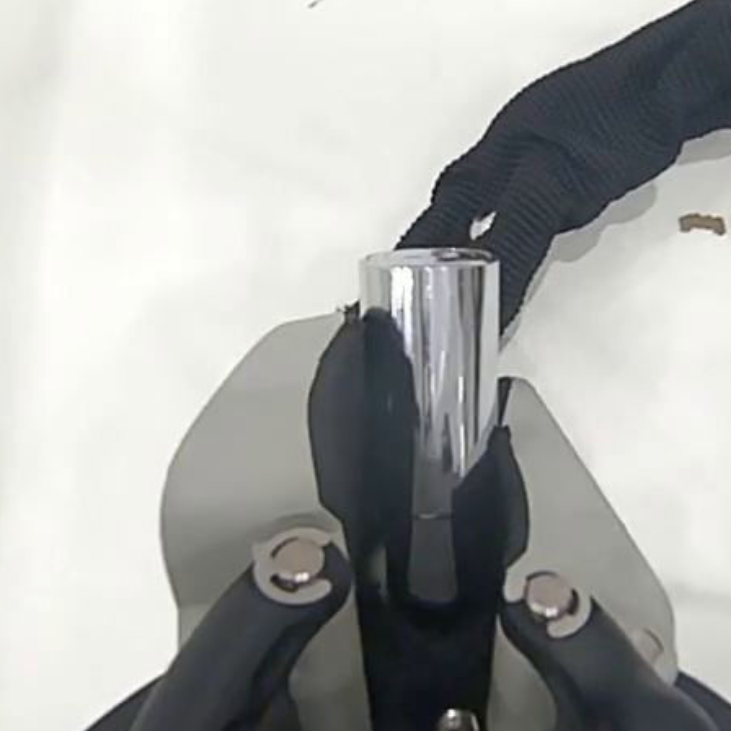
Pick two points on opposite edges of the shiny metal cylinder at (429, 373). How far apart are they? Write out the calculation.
True span ≈ 4.7 cm
Edge pixels: (429, 248), (429, 602)
Span in the image = 602 − 248 = 354 px
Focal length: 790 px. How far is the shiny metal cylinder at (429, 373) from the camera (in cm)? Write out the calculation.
Distance from the camera = focal length × true span ÷ span in the image = 790 × 4.7 ÷ 354 = 10.5 cm
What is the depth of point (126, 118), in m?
0.16
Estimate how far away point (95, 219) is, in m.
0.15
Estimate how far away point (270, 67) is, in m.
0.15
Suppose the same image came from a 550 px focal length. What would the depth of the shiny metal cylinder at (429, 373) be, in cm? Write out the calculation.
Distance from the camera = focal length × true span ÷ span in the image = 550 × 4.7 ÷ 354 = 7.3 cm
